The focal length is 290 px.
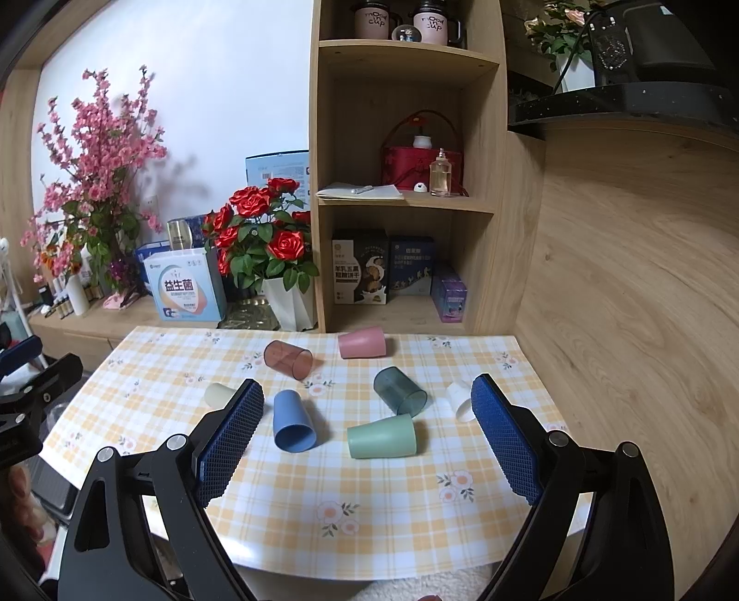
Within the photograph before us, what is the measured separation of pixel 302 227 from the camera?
711mm

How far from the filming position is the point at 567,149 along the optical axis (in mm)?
427

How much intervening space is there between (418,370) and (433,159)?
0.570 meters

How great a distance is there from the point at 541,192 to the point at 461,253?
0.343 meters

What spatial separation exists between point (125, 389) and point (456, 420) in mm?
778

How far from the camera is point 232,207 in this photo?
2.032 ft

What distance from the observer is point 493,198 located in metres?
0.601

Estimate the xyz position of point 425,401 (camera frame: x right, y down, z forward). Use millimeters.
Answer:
(116, 180, 517)

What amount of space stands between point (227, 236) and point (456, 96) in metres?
0.827

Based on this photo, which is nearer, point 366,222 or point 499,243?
point 499,243

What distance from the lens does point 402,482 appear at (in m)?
0.390

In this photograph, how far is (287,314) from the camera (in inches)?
29.99

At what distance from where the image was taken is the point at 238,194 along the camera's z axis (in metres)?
0.606

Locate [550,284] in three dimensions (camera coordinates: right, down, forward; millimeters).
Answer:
(435, -54, 564)

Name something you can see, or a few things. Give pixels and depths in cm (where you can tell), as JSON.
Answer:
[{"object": "wood wall", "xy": [638, 301]}, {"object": "blue cup", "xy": [292, 421], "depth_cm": 41.9}]

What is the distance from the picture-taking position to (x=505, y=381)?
0.590 meters

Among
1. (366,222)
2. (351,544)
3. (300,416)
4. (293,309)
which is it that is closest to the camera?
(351,544)

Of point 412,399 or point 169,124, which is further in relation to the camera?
point 169,124
